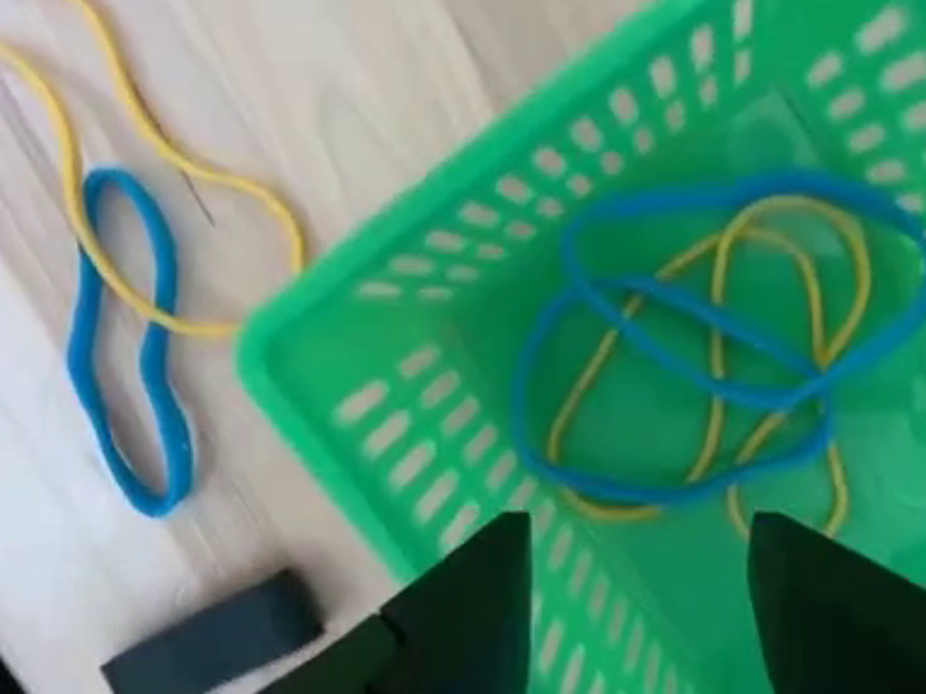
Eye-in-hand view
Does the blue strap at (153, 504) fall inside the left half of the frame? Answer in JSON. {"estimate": "yes"}
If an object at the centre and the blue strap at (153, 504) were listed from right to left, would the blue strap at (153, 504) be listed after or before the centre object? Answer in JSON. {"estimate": "after"}
